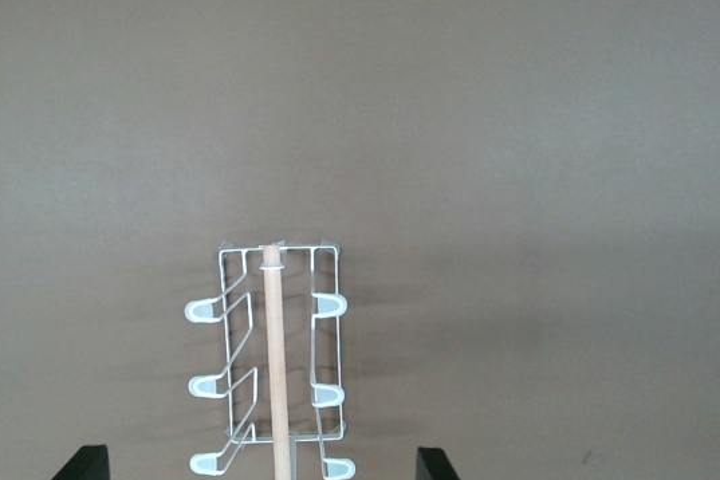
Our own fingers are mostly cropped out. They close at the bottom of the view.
finger-to-wooden rod at pixel (271, 255) gap:
26.2 centimetres
